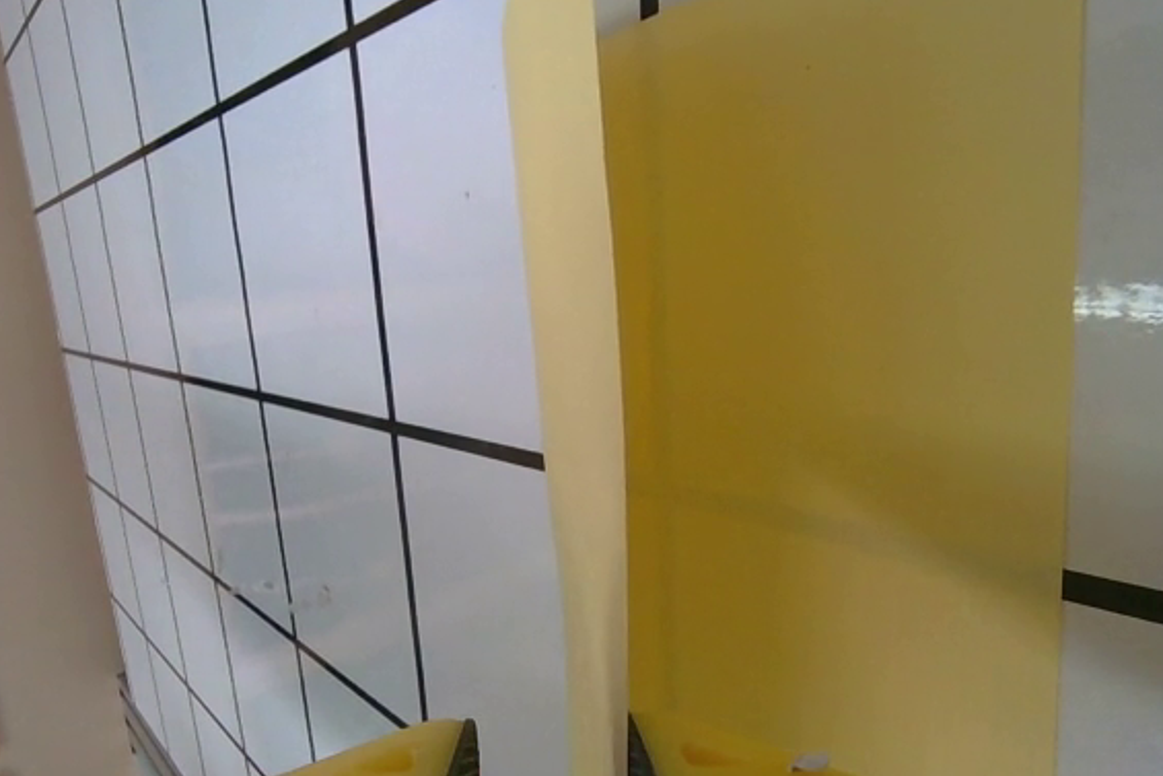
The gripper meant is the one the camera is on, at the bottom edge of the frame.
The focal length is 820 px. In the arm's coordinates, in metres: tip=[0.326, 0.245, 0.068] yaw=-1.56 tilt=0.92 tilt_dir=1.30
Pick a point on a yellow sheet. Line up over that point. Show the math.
Yellow sheet: pixel (844, 136)
Going straight down, the gripper lands at: (830, 621)
Gap right in the image ≈ -0.001 m
Gap up in the image ≈ 0.071 m
Image right, in the arm's axes = (cos(yaw), sin(yaw)) = (cos(-1.56), sin(-1.56)) = (0.011, -1.000)
Image up, in the arm's axes = (-sin(yaw), cos(yaw)) = (1.000, 0.011)
Move = gap right × image right + gap up × image up = -0.001 × (0.011, -1.000) + 0.071 × (1.000, 0.011) = (0.071, 0.002) m
Target = tip + move = (0.326, 0.245) + (0.071, 0.002) = (0.397, 0.247) m
Distance to move = √(0.071² + 0.002²) = 0.071 m
Lined up before moving (within 0.02 m)? 0.071 ≥ 0.02, so no
